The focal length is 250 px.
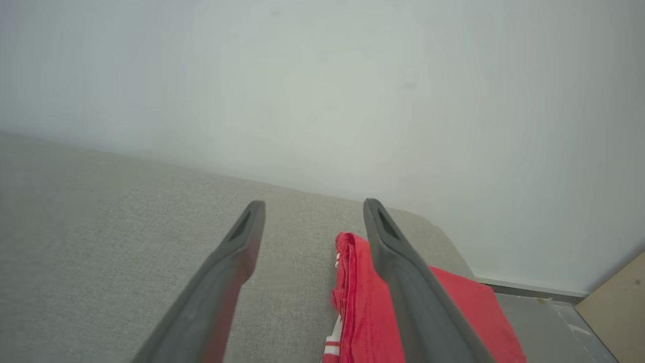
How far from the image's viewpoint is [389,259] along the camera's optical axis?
8.3 centimetres

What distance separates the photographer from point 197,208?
1.048 ft

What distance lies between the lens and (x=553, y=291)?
29.82 inches

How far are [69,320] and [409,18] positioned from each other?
1.895ft

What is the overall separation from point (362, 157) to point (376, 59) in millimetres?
188

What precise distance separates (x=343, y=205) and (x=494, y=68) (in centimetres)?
38.4

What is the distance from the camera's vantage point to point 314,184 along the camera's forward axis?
0.576 metres

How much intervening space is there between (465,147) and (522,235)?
1.093 ft

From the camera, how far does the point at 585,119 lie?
1.623 feet

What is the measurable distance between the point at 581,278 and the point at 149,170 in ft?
3.887

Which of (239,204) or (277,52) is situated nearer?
(239,204)

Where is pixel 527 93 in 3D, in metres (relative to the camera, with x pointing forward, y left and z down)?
(0.472, -0.402, -0.210)

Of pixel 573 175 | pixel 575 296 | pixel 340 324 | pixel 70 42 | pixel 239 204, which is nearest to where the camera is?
pixel 340 324

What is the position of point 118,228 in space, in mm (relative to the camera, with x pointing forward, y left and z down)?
(264, 222, 30)

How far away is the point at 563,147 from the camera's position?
1.730ft

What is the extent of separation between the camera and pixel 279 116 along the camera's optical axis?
49.8 centimetres

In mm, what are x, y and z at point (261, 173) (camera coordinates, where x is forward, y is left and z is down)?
(561, 139, -62)

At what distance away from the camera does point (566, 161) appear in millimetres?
543

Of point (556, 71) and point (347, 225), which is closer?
point (347, 225)

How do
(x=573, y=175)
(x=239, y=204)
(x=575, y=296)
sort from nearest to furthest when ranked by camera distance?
(x=239, y=204) → (x=573, y=175) → (x=575, y=296)

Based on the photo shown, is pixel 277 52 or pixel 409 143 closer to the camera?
pixel 277 52

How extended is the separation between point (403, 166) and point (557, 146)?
1.107 feet

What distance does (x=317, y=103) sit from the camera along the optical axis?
0.484 meters
